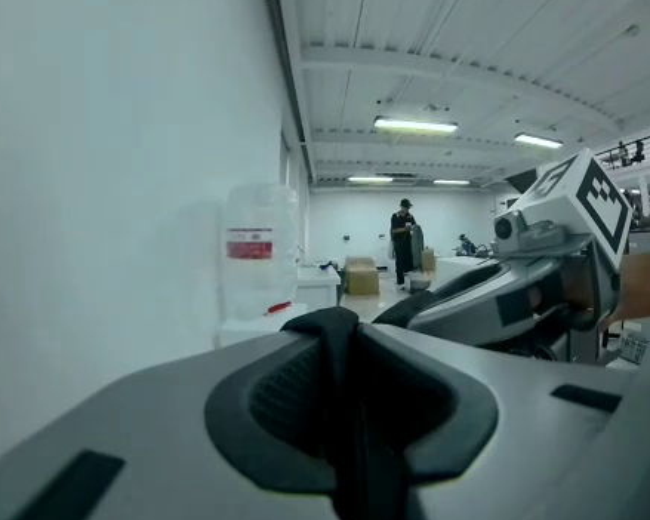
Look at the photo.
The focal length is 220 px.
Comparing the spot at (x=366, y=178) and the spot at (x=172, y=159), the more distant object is the spot at (x=366, y=178).
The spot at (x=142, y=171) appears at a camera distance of forty-three centimetres.
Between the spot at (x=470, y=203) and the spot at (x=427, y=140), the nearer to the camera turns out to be the spot at (x=427, y=140).
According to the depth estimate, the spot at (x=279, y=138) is two hundred centimetres from the camera.
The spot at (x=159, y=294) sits fifty-two centimetres from the camera.
